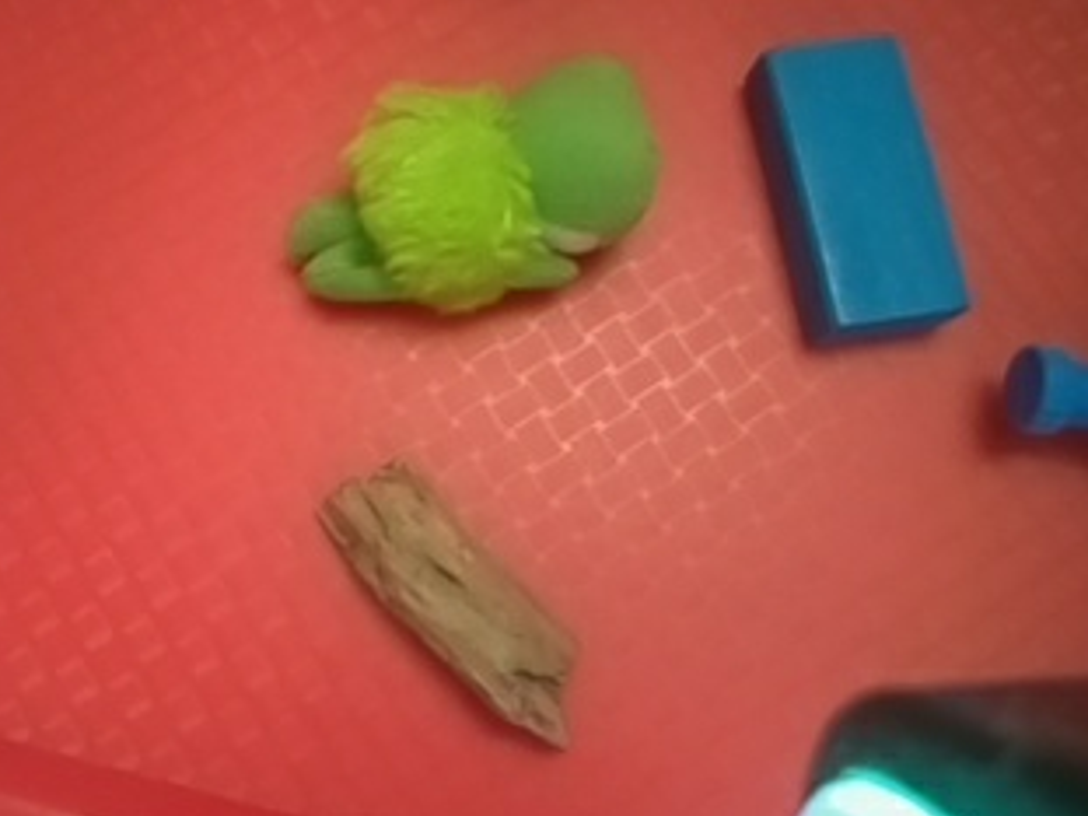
What would you say the width of the wood chip located at 390,523 is? Answer: I'd say 2.1 cm.
What would you say the width of the fuzzy yellow-green soft toy located at 474,201 is? Answer: I'd say 3.9 cm.
What would you say the width of the hard rectangular blue block located at 862,218 is? Answer: I'd say 3.2 cm.
